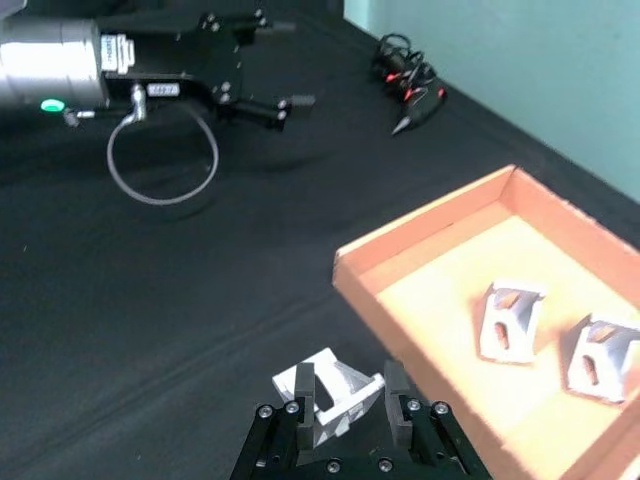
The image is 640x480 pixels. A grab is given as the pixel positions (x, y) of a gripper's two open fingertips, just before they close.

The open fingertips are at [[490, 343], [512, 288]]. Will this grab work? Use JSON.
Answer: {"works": true}

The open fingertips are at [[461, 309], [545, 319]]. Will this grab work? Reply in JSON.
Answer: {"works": true}

